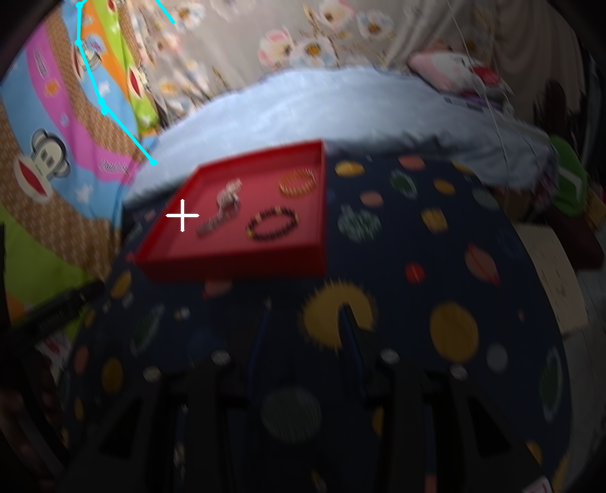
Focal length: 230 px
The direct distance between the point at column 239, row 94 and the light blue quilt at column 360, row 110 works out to 28.3 in.
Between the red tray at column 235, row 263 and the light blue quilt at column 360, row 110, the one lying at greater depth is the light blue quilt.
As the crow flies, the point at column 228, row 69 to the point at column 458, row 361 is 51.0 in.
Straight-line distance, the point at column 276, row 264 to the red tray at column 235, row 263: 1.6 in.
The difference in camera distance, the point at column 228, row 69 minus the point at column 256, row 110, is 7.0 in.
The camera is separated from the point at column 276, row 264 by 8.8 in.
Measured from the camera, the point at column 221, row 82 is 34.6 in away.
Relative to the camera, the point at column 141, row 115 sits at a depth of 27.3 in.
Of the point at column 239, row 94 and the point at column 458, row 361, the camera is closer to the point at column 458, row 361.
